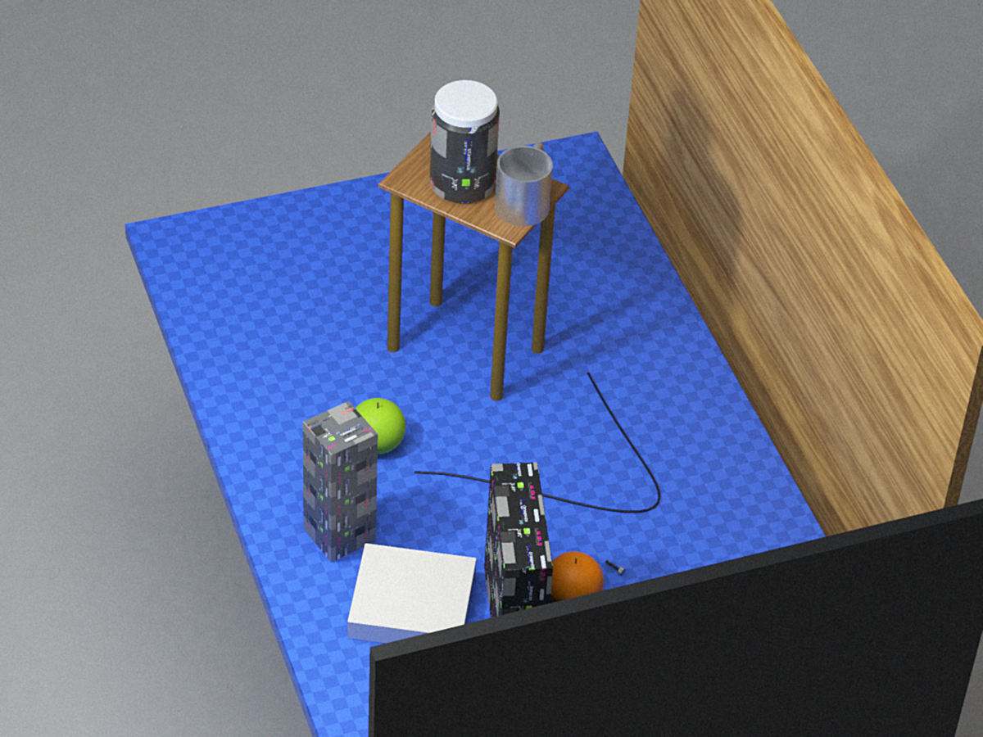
depth check: the mug at (523, 185) beyond the point at (146, 180)? (yes/no) Answer: no
What is the distance between the camera and the box at (409, 593)? (Unit: feet) Answer: The box at (409, 593) sits about 11.8 feet away.
I'd like the distance from the camera to the jar at (464, 142). (Unit: feet) Answer: Its depth is about 11.9 feet.
